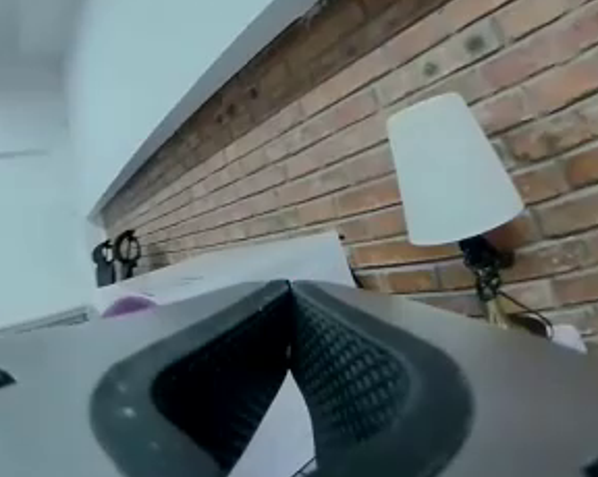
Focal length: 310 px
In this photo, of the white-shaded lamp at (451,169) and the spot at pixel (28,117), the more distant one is the spot at pixel (28,117).
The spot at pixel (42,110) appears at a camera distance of 224cm.
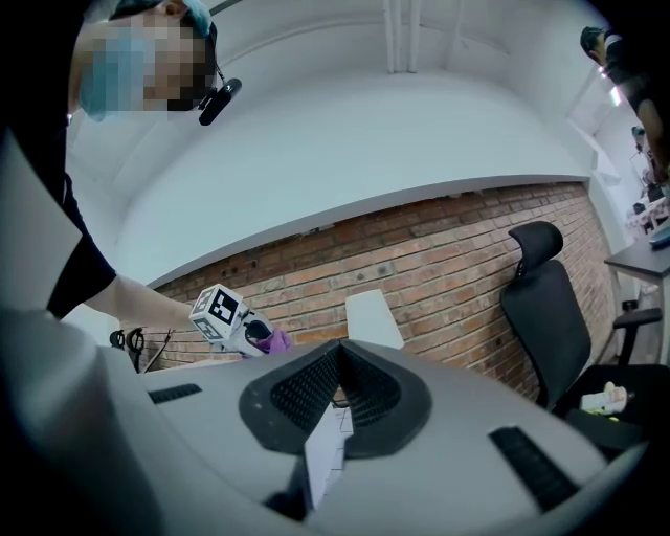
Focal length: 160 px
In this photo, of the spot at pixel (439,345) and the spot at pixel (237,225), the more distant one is the spot at pixel (237,225).
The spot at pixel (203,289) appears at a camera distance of 70cm.
